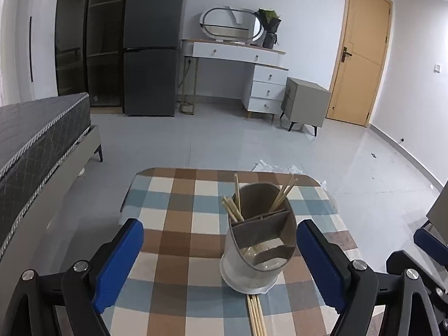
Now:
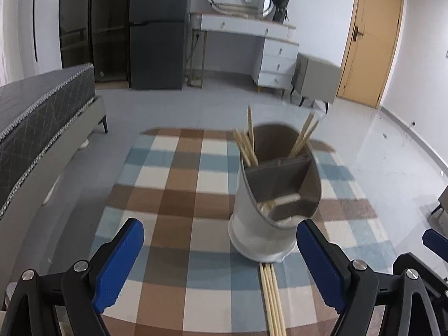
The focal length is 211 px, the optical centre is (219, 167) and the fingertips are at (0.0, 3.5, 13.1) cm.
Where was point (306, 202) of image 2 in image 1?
[284, 247]
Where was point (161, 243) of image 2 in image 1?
[162, 280]
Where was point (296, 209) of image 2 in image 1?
[276, 252]
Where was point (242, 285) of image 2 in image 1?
[232, 313]
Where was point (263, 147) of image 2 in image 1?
[248, 204]
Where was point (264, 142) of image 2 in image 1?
[248, 200]
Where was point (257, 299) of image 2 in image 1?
[245, 324]
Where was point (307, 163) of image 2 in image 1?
[286, 215]
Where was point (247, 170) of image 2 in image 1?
[234, 225]
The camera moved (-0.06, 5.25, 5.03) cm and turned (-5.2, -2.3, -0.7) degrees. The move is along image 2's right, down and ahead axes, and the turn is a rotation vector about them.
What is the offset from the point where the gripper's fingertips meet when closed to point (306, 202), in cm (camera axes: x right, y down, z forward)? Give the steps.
Match in image 1: (284, 247)
Lens distortion: too large to triangulate
Depth: about 24.8 cm
Right of the camera: about 10.9 cm
Down from the camera: about 4.4 cm
From the fingertips = (right, down, depth) - fingertips = (10.9, 4.4, 24.8) - (0.0, 3.5, 13.1) = (10.9, 0.9, 11.7) cm
Would the fingertips close on that exact spot? no
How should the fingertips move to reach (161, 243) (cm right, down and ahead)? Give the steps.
Match in image 1: (162, 280)
Lens distortion: too large to triangulate
Depth: about 30.0 cm
Right of the camera: about -8.9 cm
Down from the camera: about 11.7 cm
From the fingertips = (right, down, depth) - fingertips = (-8.9, 11.7, 30.0) - (0.0, 3.5, 13.1) = (-8.9, 8.2, 16.9) cm
Would the fingertips close on that exact spot? no
